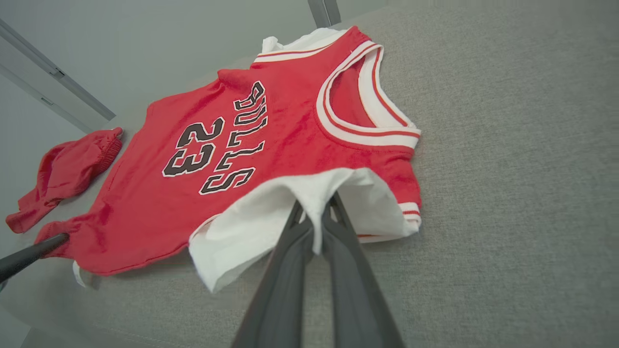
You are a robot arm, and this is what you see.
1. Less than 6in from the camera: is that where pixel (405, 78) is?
no
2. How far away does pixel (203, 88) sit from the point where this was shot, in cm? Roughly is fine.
about 39cm
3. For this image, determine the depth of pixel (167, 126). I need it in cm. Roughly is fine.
about 37cm
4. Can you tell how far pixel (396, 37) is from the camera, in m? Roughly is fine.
about 0.29m
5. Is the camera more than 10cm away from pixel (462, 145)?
yes
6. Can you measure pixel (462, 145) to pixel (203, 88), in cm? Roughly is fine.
about 37cm
